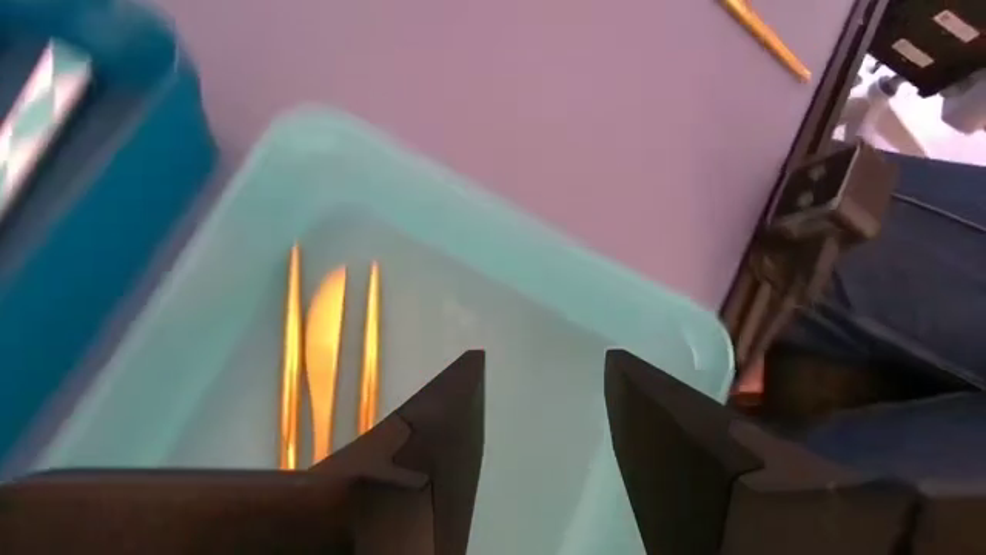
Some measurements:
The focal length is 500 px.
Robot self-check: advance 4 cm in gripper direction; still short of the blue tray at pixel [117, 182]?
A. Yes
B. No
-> A.
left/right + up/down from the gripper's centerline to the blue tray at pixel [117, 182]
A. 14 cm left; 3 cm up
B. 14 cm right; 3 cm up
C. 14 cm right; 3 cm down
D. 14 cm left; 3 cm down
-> A.
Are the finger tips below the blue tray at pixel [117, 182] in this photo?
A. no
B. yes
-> B.
